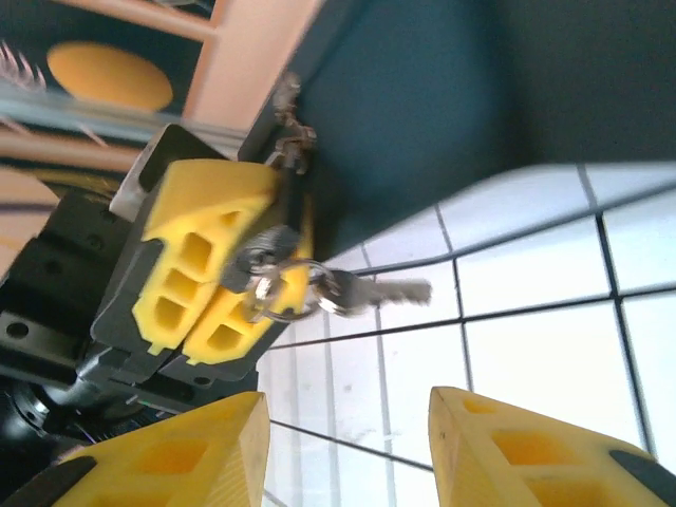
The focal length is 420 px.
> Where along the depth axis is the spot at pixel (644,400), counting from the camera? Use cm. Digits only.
17.9
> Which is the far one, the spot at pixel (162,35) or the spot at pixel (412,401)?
spot at pixel (162,35)
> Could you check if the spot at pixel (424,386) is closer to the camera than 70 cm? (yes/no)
Yes.
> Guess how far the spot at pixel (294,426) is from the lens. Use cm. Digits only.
51.3
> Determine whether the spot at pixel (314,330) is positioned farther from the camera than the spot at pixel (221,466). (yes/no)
Yes.
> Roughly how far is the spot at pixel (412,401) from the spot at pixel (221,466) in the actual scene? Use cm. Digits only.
27.6
